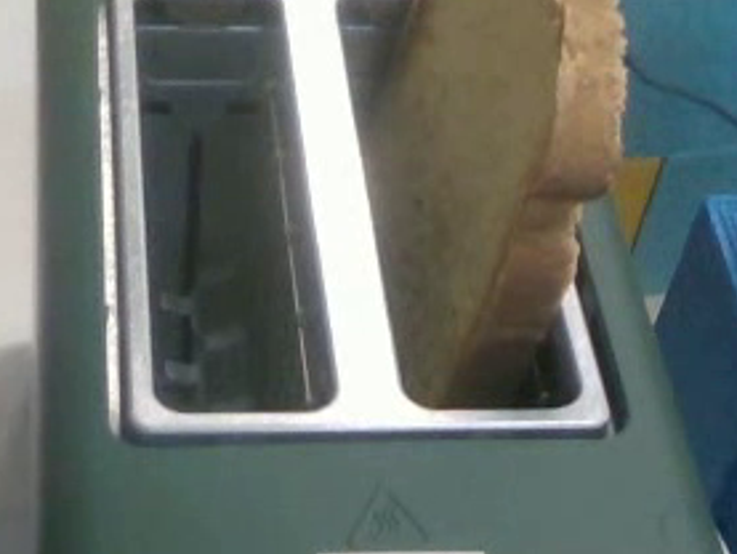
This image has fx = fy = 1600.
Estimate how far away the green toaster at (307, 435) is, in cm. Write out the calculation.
Real span ≈ 12.3 cm
Edge pixels: (41, 435), (679, 435)
Span in pixels = 679 − 41 = 638 px
Depth = focal length × real span ÷ span in pixels = 1600 × 12.3 ÷ 638 = 30.8 cm
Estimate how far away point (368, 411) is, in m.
0.309
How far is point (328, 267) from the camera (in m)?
0.334
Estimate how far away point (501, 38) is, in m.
0.340
